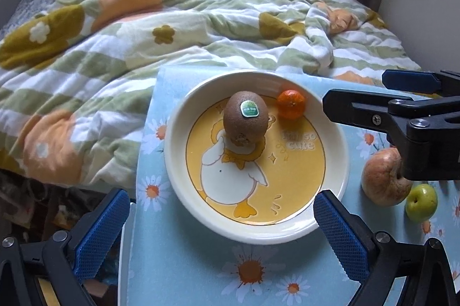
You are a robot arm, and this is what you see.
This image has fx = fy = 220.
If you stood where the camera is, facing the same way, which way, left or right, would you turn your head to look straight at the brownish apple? right
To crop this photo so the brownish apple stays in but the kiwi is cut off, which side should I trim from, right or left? left
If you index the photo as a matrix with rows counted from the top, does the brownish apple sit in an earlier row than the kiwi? no
